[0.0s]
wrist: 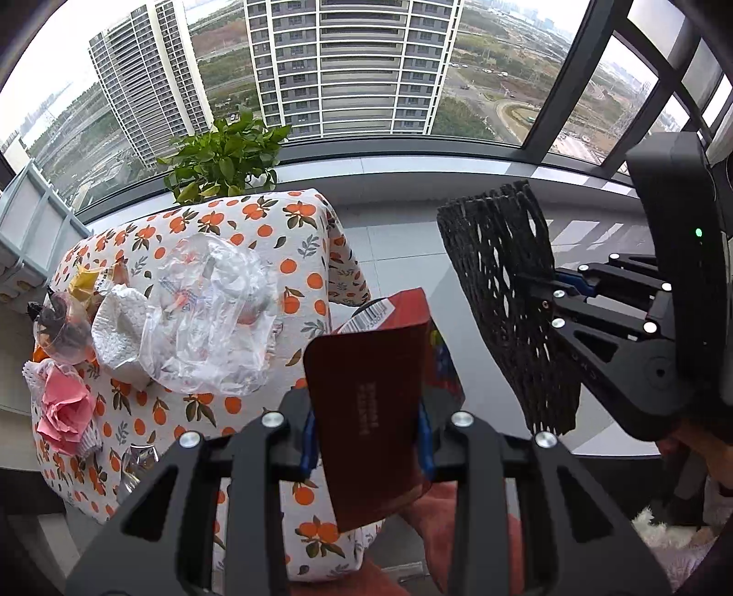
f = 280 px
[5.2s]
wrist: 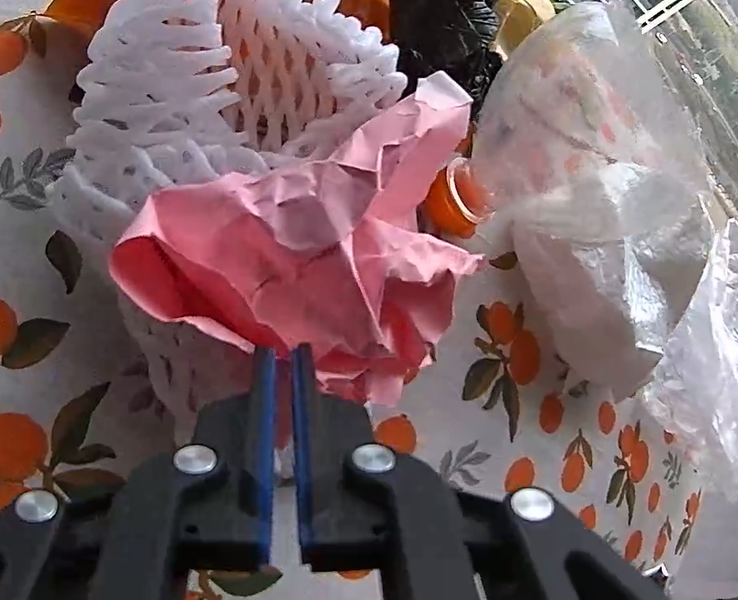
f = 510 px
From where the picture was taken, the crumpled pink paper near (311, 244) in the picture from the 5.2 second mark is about 12.1 centimetres away.
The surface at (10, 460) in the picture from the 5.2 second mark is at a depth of 13.2 centimetres.
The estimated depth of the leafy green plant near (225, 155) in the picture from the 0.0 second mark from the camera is 72.3 centimetres.
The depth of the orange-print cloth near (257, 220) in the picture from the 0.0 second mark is 36.1 centimetres.
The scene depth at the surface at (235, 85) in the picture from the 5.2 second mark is 12.5 centimetres.
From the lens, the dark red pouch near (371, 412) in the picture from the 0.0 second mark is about 9.1 centimetres away.
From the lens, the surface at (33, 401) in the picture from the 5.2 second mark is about 14.0 centimetres away.
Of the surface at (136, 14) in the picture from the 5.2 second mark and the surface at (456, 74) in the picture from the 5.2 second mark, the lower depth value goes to the surface at (136, 14) in the picture from the 5.2 second mark.
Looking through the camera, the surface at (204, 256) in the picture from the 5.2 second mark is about 11.2 centimetres away.
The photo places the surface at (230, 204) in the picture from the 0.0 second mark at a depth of 38.6 centimetres.
